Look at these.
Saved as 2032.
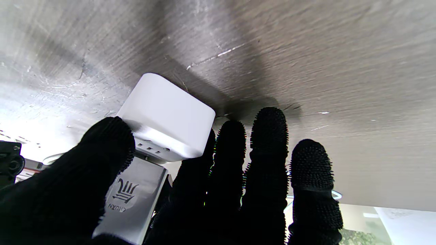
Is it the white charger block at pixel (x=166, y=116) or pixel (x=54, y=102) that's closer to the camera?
the white charger block at pixel (x=166, y=116)
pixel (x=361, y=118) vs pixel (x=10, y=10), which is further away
pixel (x=361, y=118)
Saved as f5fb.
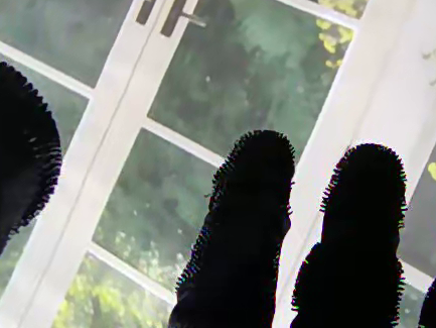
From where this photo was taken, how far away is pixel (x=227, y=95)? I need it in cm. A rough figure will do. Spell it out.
sixty-two centimetres
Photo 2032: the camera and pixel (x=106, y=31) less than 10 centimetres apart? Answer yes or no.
yes
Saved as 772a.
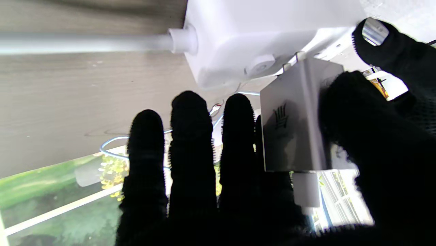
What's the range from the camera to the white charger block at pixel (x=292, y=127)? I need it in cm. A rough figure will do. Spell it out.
nine centimetres
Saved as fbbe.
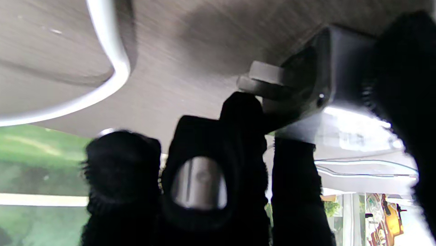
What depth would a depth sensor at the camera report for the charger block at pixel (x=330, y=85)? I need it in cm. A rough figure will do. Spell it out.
seven centimetres
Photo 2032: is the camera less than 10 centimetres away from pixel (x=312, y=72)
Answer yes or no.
yes
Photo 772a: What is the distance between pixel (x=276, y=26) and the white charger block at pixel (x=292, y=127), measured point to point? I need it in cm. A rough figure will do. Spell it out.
five centimetres
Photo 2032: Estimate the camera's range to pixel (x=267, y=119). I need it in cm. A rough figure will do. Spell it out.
nine centimetres
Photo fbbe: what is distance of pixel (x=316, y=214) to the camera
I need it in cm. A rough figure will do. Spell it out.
ten centimetres
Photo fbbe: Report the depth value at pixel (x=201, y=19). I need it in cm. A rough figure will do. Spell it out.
eight centimetres
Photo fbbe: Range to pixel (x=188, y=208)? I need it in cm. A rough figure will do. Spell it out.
six centimetres
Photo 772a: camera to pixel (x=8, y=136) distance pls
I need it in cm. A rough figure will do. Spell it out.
fifteen centimetres
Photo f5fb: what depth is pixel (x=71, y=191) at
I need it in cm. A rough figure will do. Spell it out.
seventy-four centimetres
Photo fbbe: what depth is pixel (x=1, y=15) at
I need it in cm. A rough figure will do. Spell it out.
eight centimetres
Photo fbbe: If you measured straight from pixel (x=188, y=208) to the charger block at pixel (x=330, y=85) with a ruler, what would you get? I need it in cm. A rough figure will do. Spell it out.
five centimetres
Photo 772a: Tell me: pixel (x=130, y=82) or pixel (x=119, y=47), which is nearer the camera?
pixel (x=119, y=47)
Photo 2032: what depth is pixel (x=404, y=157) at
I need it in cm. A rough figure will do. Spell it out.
thirteen centimetres
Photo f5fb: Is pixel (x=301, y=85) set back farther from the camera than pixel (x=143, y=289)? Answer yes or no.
no
